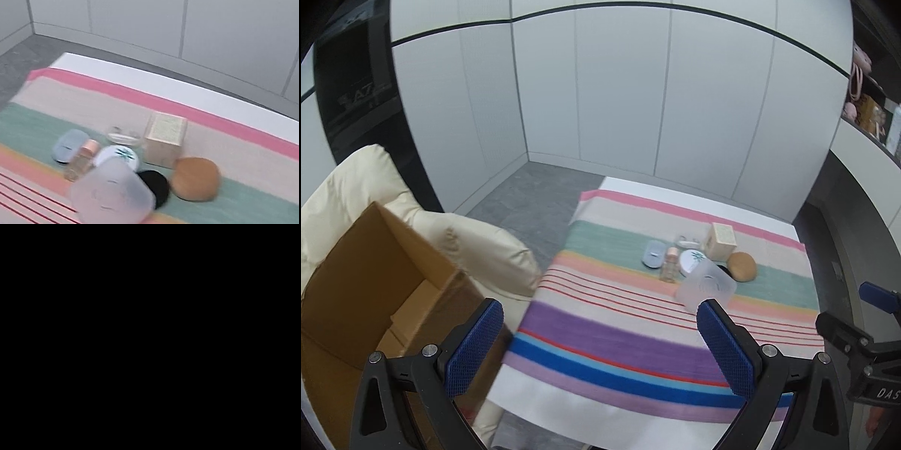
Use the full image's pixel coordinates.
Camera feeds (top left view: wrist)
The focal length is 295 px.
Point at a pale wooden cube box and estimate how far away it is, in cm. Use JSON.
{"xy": [164, 138], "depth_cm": 35.4}
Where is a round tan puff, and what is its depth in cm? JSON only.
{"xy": [195, 179], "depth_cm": 35.7}
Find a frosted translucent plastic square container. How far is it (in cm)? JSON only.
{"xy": [111, 197], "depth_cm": 32.3}
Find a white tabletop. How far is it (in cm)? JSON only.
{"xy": [282, 134], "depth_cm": 42.0}
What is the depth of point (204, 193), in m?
0.349
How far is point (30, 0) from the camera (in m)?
1.406
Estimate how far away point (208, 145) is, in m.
0.411
